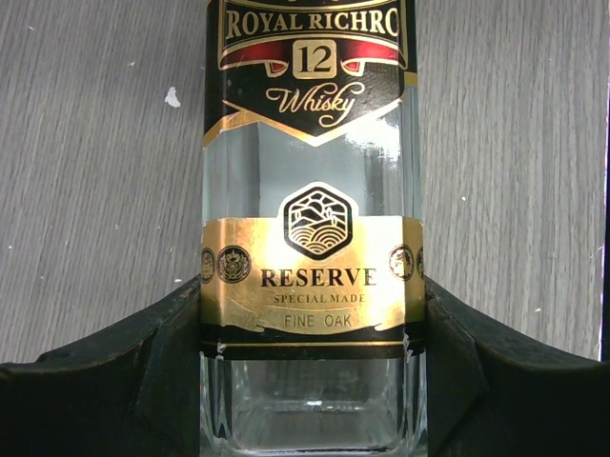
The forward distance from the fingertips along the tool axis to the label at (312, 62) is 2.8 cm.
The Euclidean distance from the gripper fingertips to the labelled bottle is 4.4 cm.
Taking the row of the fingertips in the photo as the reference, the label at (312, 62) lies above it.
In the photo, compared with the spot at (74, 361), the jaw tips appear higher.
